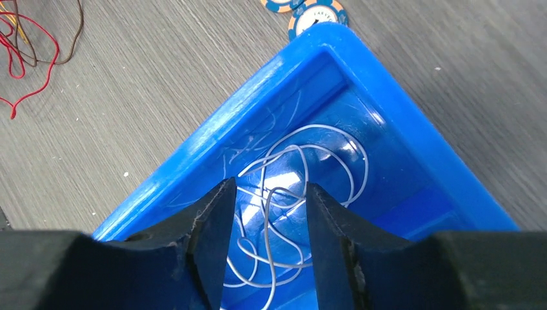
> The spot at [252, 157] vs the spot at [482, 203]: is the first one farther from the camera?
Yes.
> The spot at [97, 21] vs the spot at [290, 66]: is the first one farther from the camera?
Yes.
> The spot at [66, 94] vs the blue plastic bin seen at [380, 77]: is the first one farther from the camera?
Yes.
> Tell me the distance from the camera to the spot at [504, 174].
It's roughly 6.2 inches from the lens.
